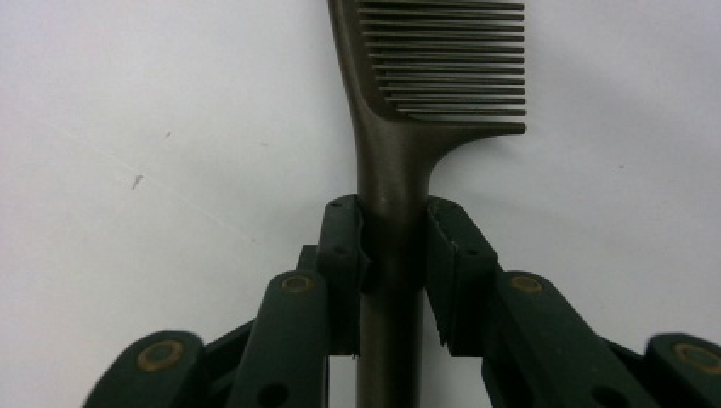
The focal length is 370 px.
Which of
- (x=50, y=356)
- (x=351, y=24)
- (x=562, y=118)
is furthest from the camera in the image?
(x=50, y=356)

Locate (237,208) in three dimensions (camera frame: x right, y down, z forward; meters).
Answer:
(-0.039, 0.002, 0.119)

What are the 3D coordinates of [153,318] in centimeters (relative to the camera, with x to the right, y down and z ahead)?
(-7.1, 4.0, 12.7)

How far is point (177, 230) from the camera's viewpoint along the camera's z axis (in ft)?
0.397

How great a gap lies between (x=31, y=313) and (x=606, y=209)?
0.196 meters

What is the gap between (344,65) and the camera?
0.262ft

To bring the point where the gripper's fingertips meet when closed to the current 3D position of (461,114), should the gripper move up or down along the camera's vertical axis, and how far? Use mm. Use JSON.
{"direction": "up", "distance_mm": 26}

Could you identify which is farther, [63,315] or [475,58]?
[63,315]

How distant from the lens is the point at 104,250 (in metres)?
0.124

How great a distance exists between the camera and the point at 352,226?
79 millimetres

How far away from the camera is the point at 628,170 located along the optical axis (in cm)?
11.1

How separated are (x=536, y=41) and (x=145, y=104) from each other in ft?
0.390

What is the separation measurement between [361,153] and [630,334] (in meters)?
0.110

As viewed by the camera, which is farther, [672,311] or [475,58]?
[672,311]

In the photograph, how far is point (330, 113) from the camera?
0.368ft

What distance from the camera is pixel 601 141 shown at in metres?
0.110

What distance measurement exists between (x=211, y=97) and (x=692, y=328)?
0.557 feet

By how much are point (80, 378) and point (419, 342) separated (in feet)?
0.420

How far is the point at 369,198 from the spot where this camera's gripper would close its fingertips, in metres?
0.030

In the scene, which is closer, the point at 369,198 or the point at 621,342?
the point at 369,198

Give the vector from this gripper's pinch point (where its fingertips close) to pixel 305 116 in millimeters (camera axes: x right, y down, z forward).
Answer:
(-25, -33, 0)

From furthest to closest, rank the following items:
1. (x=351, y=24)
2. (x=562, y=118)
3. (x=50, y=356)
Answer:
1. (x=50, y=356)
2. (x=562, y=118)
3. (x=351, y=24)

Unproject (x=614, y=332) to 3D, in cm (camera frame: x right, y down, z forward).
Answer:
(8.4, 4.2, 12.0)

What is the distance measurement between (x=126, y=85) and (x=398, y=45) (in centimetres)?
8.8

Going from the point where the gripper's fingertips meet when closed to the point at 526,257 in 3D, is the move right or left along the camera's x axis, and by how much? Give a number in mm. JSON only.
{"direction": "right", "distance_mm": 44}

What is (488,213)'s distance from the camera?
0.378 ft

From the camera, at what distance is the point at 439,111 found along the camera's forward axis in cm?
8.1
